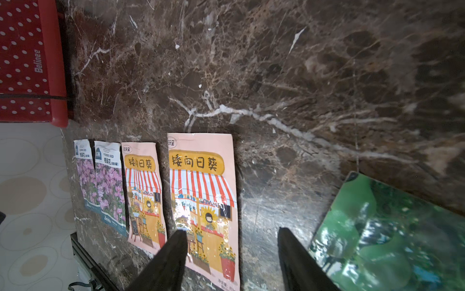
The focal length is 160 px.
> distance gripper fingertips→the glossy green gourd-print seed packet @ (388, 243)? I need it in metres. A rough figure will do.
0.10 metres.
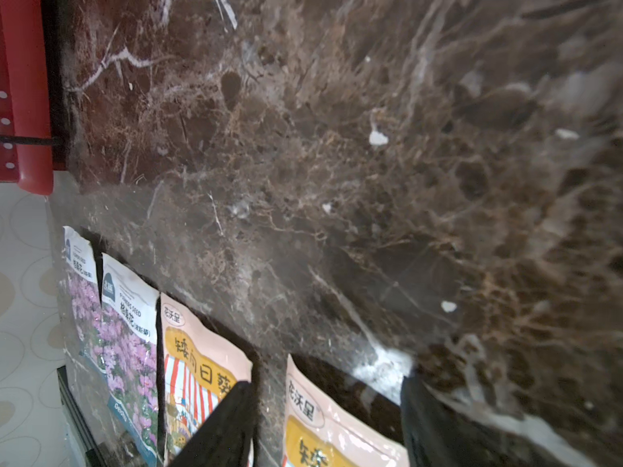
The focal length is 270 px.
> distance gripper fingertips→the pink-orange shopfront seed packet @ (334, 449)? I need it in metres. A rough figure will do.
0.03 metres.
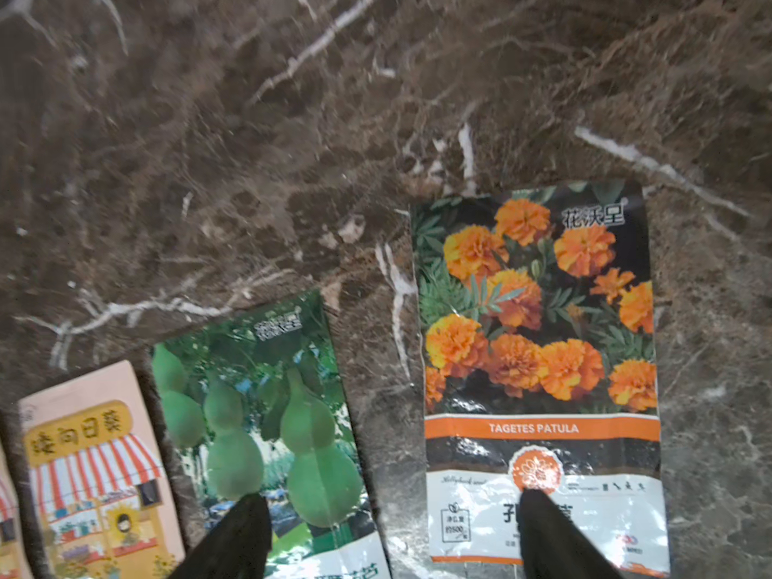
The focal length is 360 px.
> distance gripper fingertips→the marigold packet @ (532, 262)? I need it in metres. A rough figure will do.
0.13 metres.
